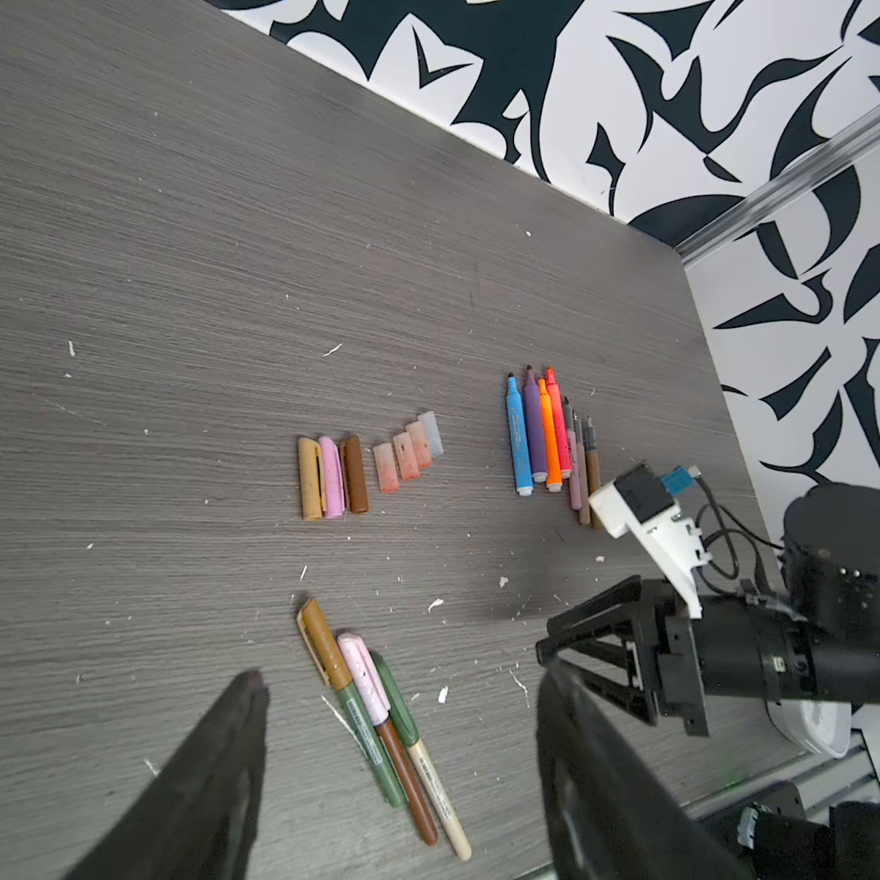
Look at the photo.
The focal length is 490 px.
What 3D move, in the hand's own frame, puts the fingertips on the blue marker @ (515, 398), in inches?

4.9 inches right, 4.7 inches down and 15.7 inches forward

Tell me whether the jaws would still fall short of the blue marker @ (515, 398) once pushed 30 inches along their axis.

No

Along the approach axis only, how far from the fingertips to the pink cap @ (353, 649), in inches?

6.8 inches

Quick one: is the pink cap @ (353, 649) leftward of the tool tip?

Yes

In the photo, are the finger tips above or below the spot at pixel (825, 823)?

Above

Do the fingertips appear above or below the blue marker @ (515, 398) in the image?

Below

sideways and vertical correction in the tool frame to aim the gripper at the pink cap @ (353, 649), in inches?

1.1 inches left and 7.6 inches down

